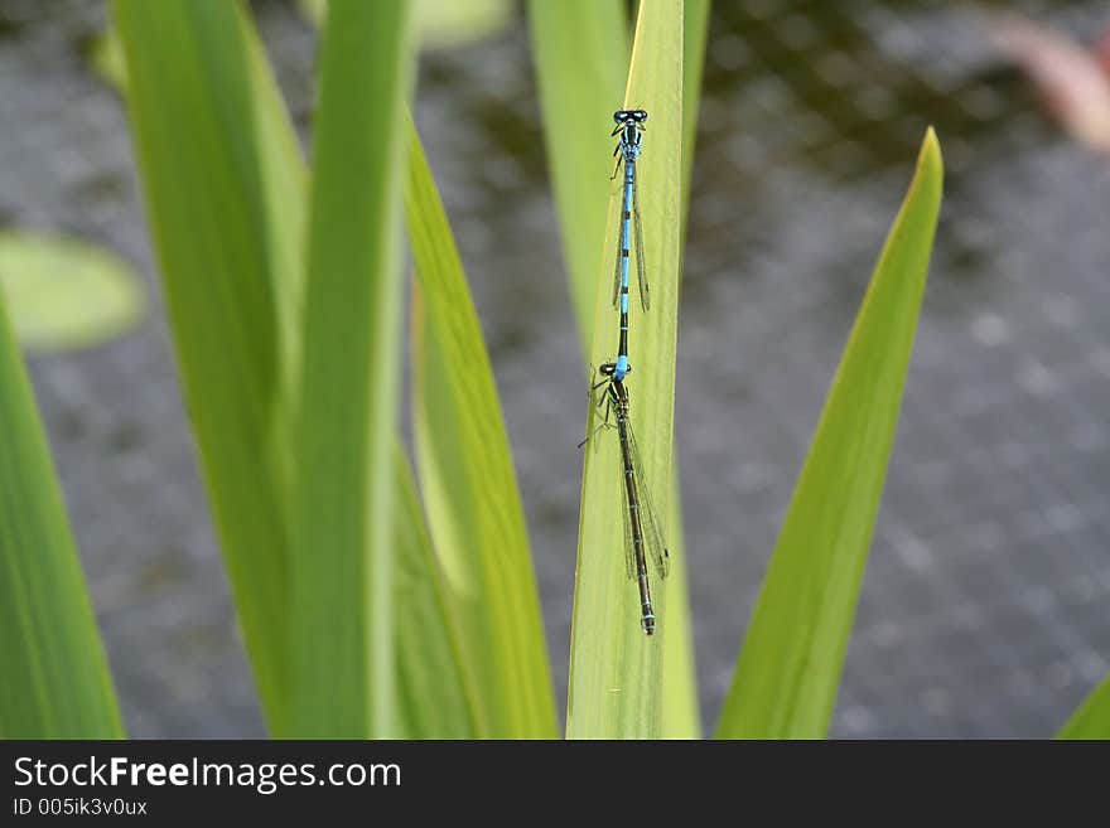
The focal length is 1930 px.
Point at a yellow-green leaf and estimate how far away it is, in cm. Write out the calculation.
Location: (471, 482)
Opposite edges: (410, 129), (516, 734)
Size in the image = sqrt((516 - 410)^2 + (734 - 129)^2) = 614 px
Physical size: about 8.6 cm
Depth = focal length * physical size / size in the image = 1930 * 8.6 / 614 = 27.0 cm
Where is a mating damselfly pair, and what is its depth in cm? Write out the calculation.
Location: (617, 374)
Opposite edges: (621, 110), (647, 632)
Size in the image = sqrt((647 - 621)^2 + (632 - 110)^2) = 523 px
Physical size: about 6.4 cm
Depth = focal length * physical size / size in the image = 1930 * 6.4 / 523 = 23.6 cm
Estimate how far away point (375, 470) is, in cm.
20.3
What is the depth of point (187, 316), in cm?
24.8
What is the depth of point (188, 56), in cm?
24.0
